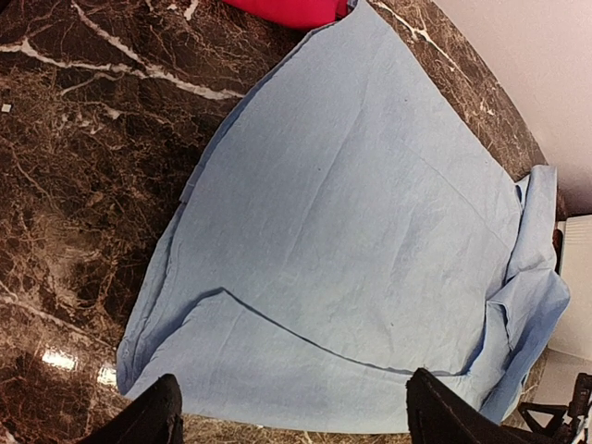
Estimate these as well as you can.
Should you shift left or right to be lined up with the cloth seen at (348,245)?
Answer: Right
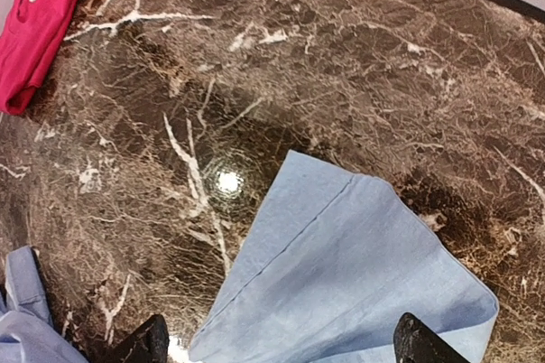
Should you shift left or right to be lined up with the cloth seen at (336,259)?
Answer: Right
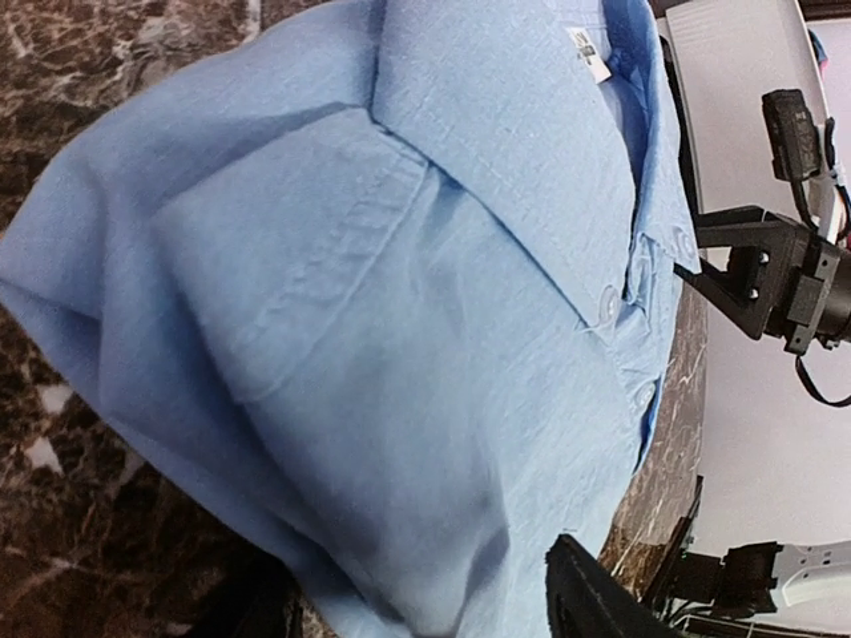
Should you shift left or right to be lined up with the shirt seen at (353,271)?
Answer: Left
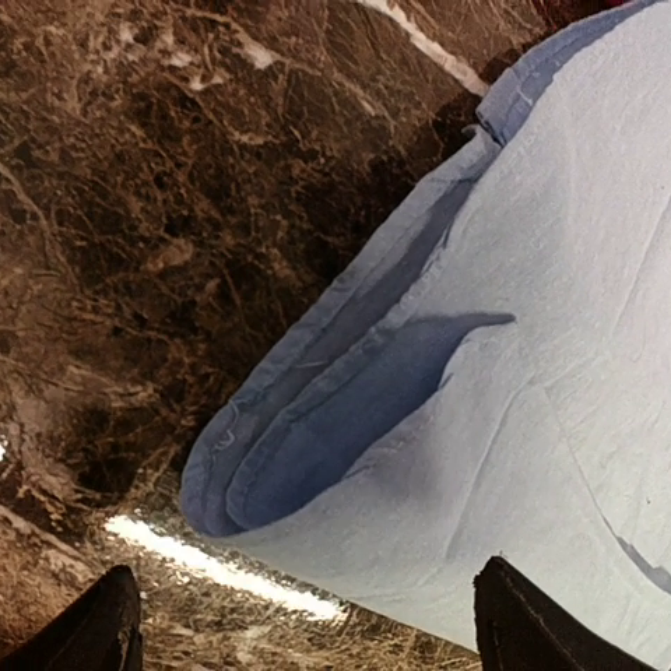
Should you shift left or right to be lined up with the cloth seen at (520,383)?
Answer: Right
